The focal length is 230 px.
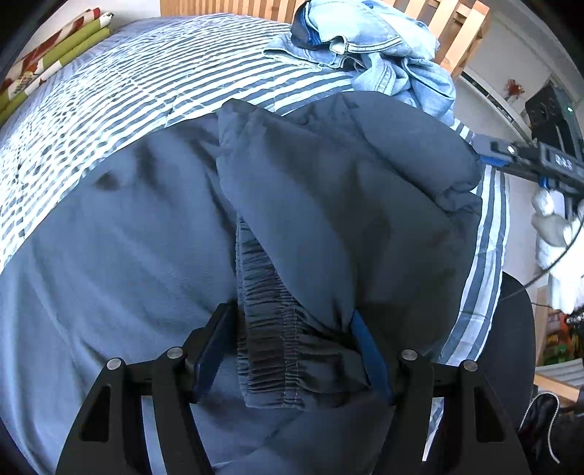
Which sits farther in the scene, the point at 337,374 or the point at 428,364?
the point at 337,374

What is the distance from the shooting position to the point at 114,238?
12.2 cm

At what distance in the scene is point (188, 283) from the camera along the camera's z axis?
0.400ft

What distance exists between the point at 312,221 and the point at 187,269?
0.258 feet

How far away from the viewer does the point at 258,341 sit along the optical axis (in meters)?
0.10

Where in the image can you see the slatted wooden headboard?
[226, 7]

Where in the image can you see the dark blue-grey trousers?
[328, 219]

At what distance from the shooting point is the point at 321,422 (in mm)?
95

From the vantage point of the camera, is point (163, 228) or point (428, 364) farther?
point (163, 228)

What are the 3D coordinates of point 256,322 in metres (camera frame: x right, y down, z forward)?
(-0.018, 0.038, 0.107)

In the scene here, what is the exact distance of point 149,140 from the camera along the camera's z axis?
0.522ft

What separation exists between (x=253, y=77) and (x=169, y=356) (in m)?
0.35

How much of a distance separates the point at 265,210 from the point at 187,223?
0.06 metres

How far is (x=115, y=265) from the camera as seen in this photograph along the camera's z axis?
0.12 meters

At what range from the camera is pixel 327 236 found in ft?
0.38

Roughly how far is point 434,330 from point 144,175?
23.2 centimetres

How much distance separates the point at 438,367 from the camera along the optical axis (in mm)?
65

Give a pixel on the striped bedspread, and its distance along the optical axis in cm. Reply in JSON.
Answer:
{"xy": [146, 91], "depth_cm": 23.5}

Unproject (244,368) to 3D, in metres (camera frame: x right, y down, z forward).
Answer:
(-0.023, 0.059, 0.096)
